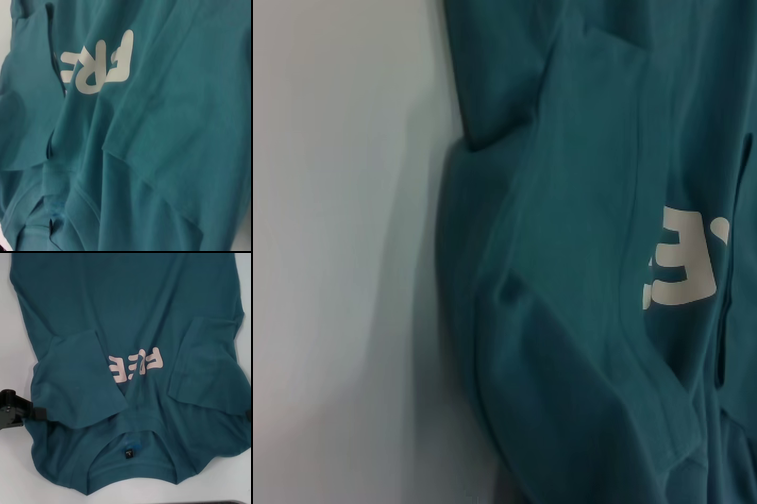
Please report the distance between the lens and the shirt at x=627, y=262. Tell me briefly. 26.8 cm, roughly.
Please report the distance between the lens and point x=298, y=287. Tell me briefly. 15.6 cm, roughly.
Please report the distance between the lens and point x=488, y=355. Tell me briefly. 19.2 cm, roughly.
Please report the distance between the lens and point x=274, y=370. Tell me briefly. 15.1 cm, roughly.
